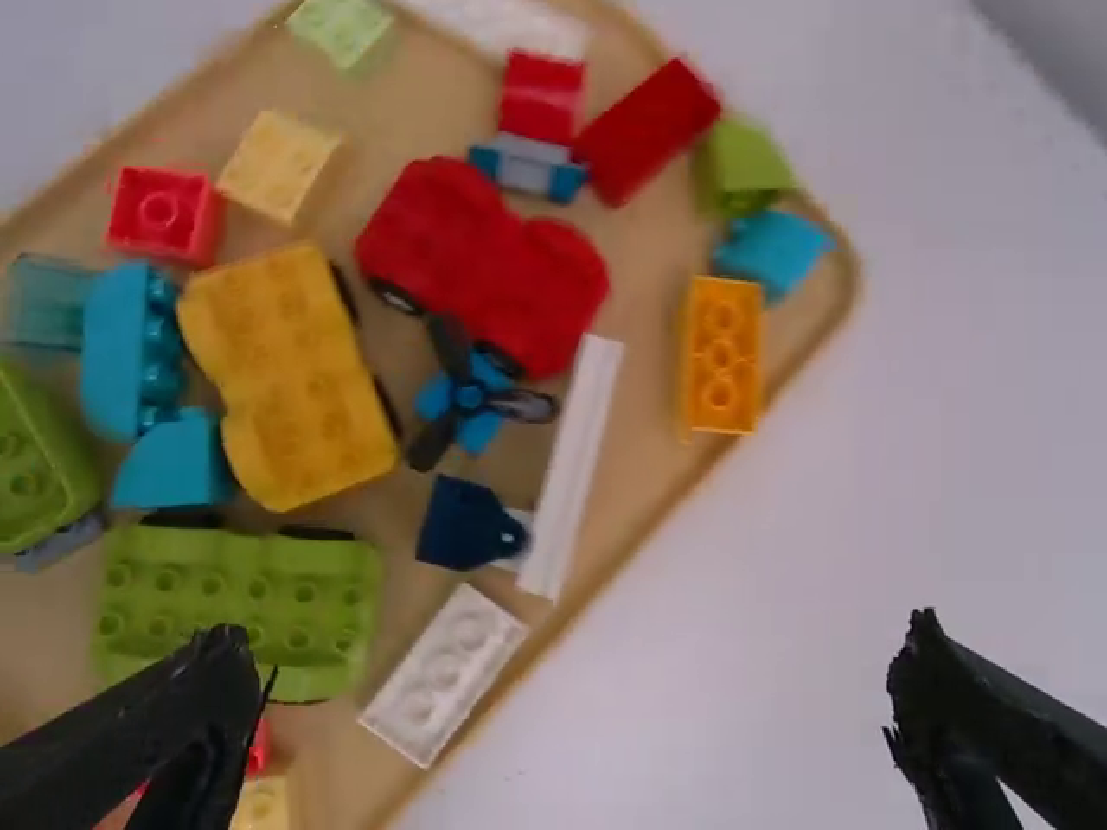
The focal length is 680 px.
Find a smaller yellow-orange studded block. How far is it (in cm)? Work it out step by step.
Pixel: (282, 154)
Edge pixels: (241, 142), (311, 183)
Apparent size = sqrt((311 - 241)^2 + (183 - 142)^2) = 81 px
Physical size ≈ 3.5 cm
Distance from the camera = focal length * physical size / apparent size = 680 * 3.5 / 81 = 29.4 cm
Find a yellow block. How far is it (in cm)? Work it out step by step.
Pixel: (267, 329)
Edge pixels: (243, 261), (328, 493)
Apparent size = sqrt((328 - 243)^2 + (493 - 261)^2) = 247 px
Physical size ≈ 9.3 cm
Distance from the camera = focal length * physical size / apparent size = 680 * 9.3 / 247 = 25.6 cm
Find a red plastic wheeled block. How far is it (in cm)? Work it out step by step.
Pixel: (543, 87)
Edge pixels: (532, 139), (549, 58)
Apparent size = sqrt((549 - 532)^2 + (139 - 58)^2) = 83 px
Physical size ≈ 3.7 cm
Distance from the camera = focal length * physical size / apparent size = 680 * 3.7 / 83 = 30.3 cm
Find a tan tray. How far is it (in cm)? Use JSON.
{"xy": [424, 102], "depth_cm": 30.7}
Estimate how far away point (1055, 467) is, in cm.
33.4
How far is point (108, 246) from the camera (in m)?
0.276
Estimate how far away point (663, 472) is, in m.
0.301
